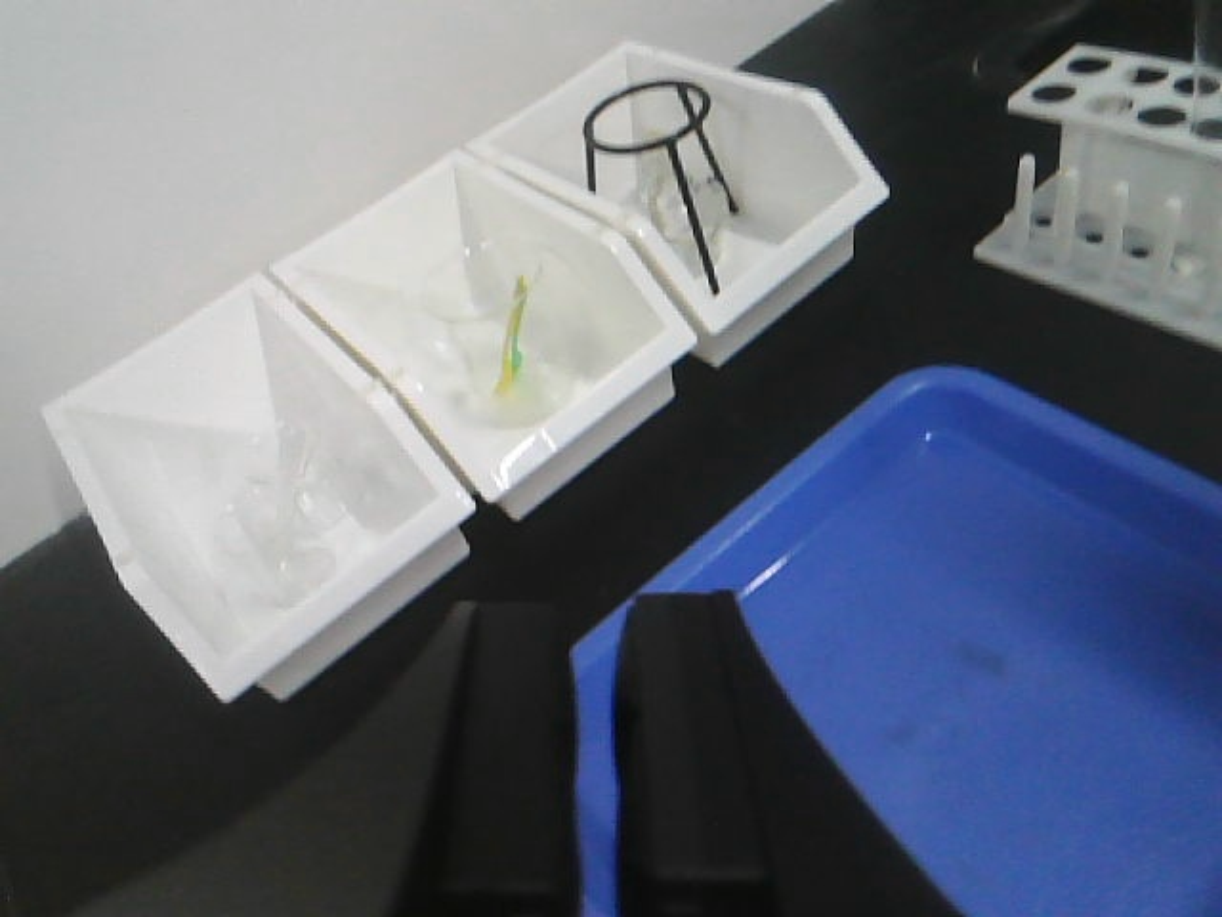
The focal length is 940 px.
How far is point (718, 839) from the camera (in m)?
0.073
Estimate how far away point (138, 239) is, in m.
0.621
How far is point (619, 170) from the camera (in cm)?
65.3
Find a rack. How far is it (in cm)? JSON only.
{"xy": [1117, 161], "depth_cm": 52.1}
